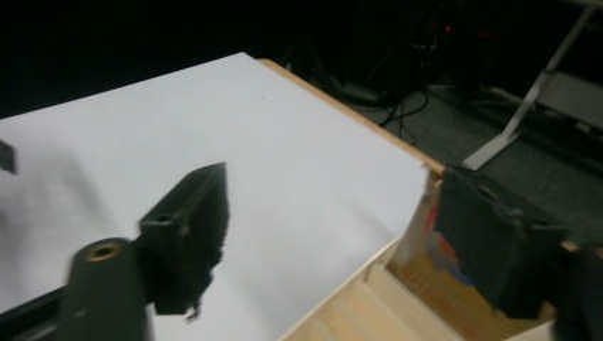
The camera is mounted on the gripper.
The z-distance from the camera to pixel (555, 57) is 123 centimetres.
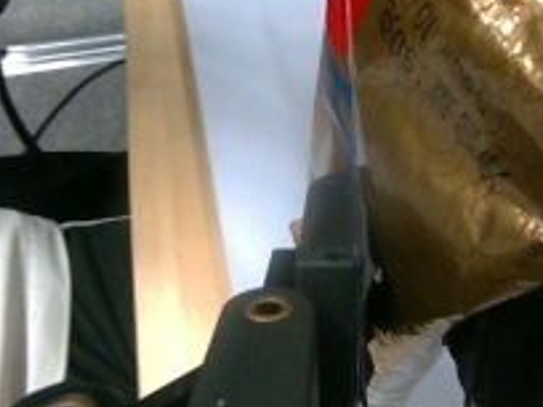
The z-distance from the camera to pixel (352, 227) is 8 centimetres.
